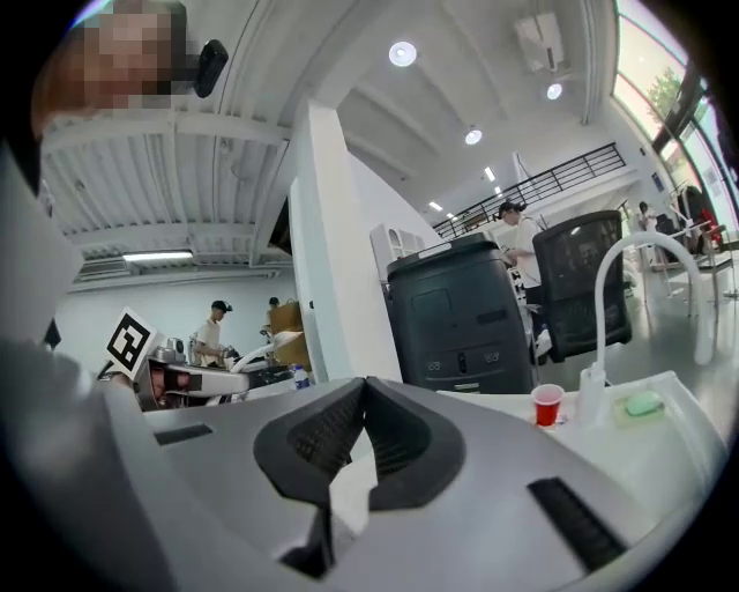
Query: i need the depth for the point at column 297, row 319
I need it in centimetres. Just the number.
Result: 156.2
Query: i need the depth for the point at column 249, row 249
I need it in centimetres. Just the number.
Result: 292.3
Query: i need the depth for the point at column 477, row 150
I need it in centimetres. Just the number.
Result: 379.7
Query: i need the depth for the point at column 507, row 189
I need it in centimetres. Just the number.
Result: 377.2
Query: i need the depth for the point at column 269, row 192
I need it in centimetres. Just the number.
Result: 166.3
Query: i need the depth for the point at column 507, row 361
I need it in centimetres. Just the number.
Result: 54.8
